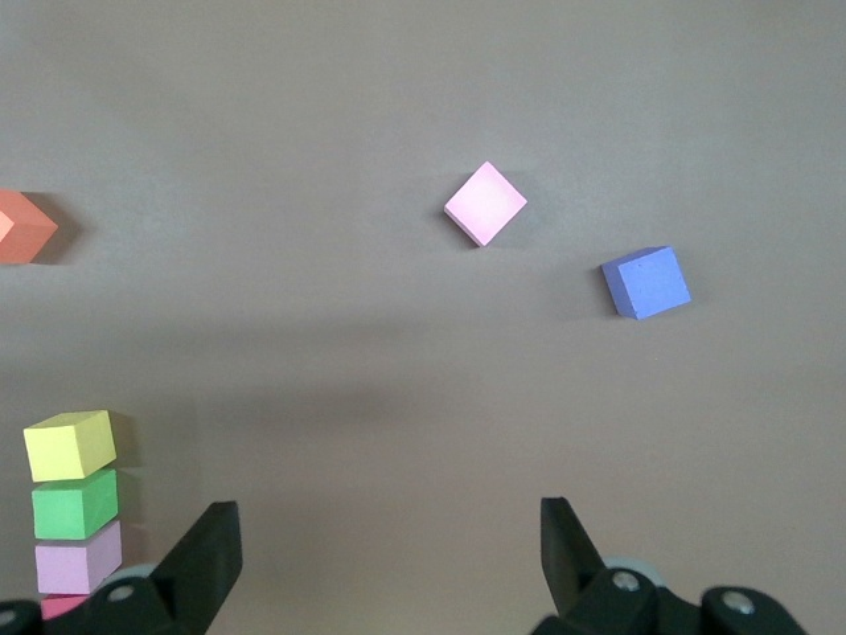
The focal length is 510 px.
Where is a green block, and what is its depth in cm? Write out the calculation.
Position in the image: (72, 508)
Edge pixels: (73, 480), (78, 538)
Size in pixels = √((78 - 73)² + (538 - 480)²) = 58 px
Real size ≈ 6.6 cm
Depth = focal length × real size / size in pixels = 510 × 6.6 / 58 = 58.0 cm
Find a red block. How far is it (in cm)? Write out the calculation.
Position in the image: (24, 225)
Edge pixels: (28, 200), (28, 262)
Size in pixels = 262 - 200 = 62 px
Real size ≈ 7.2 cm
Depth = focal length × real size / size in pixels = 510 × 7.2 / 62 = 59.2 cm
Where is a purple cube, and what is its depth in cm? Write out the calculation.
Position in the image: (644, 278)
Edge pixels: (635, 253), (657, 313)
Size in pixels = √((657 - 635)² + (313 - 253)²) = 64 px
Real size ≈ 6.6 cm
Depth = focal length × real size / size in pixels = 510 × 6.6 / 64 = 52.6 cm
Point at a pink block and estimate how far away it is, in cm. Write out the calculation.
Position in the image: (485, 201)
Edge pixels: (461, 227), (507, 182)
Size in pixels = √((507 - 461)² + (227 - 182)²) = 64 px
Real size ≈ 6.5 cm
Depth = focal length × real size / size in pixels = 510 × 6.5 / 64 = 51.8 cm
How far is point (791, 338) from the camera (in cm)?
58.4
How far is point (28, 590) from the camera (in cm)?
66.9
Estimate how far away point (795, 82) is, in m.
0.548
